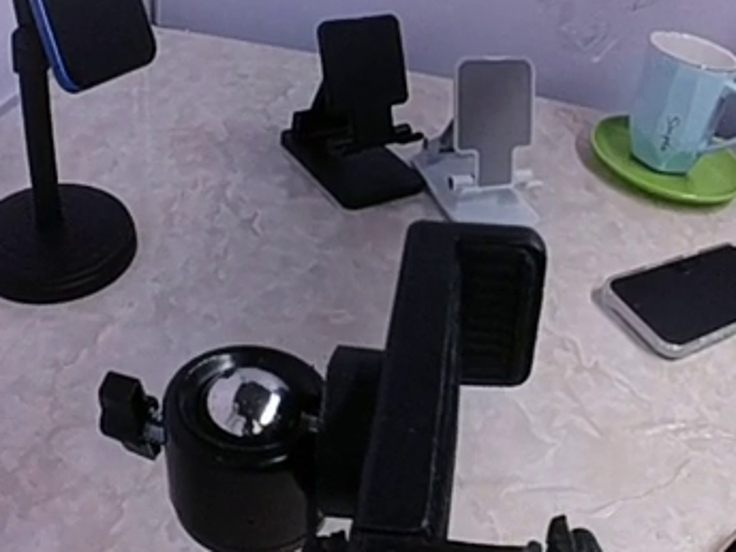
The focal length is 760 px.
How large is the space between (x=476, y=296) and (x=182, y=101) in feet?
1.885

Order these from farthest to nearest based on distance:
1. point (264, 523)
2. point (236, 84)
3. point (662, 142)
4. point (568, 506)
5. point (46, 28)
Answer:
point (236, 84) → point (662, 142) → point (568, 506) → point (46, 28) → point (264, 523)

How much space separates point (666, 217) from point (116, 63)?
43.7 centimetres

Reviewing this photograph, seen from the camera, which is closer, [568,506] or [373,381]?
[373,381]

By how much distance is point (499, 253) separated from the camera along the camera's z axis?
0.414ft

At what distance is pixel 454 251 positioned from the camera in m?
0.124

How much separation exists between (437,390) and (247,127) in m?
0.554

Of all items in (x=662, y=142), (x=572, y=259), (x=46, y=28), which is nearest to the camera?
(x=46, y=28)

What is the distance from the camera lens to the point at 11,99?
0.641m

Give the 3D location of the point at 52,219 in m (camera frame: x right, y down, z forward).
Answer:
(-0.202, -0.032, 0.455)

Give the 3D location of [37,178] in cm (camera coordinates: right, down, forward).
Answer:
(-20.4, -5.5, 43.3)

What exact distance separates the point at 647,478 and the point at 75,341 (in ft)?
1.054

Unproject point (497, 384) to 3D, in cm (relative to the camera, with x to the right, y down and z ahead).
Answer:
(2.4, 2.1, 14.1)

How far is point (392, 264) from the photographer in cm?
49.9

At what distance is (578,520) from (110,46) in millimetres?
328

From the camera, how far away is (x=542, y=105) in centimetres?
72.4

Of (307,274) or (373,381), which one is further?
(307,274)

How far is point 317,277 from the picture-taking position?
1.579 feet

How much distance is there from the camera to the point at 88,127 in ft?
1.960

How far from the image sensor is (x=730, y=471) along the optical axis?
0.376 metres

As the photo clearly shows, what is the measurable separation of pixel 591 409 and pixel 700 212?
274 mm

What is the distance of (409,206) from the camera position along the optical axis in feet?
1.824
